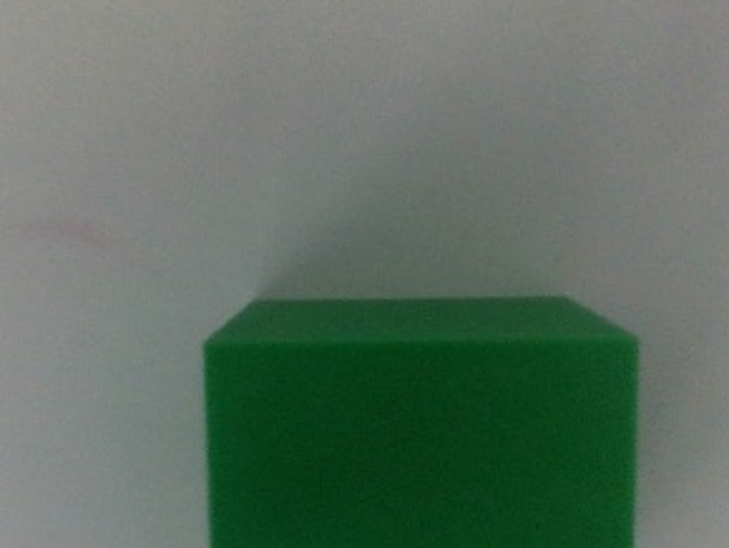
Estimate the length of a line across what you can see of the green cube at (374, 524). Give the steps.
Actual size ~ 4.9 cm
Edges: (212, 524), (632, 524)
Size in the image = 632 - 212 = 420 px
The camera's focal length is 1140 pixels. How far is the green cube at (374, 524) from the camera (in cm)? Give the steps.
Depth = focal length * actual size / size in the image = 1140 * 4.9 / 420 = 13.3 cm
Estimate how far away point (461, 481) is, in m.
0.130
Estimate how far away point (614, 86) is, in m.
0.171
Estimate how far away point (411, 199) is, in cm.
17.5
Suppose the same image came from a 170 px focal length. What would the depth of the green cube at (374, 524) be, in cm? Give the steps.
Depth = focal length * actual size / size in the image = 170 * 4.9 / 420 = 2.0 cm
